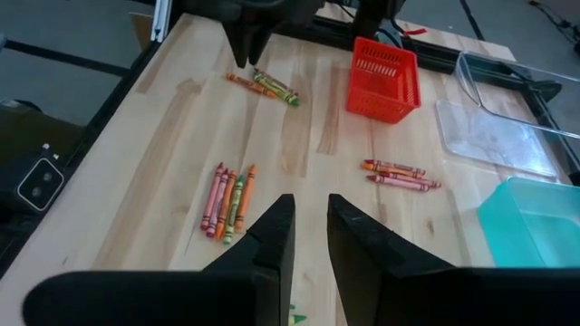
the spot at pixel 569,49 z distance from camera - 2840 millimetres
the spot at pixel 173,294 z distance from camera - 33 millimetres
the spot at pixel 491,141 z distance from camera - 509 millimetres
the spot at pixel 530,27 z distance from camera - 3005 millimetres
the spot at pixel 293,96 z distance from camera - 474 millimetres
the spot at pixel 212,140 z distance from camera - 401 millimetres
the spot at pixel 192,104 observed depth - 434 millimetres
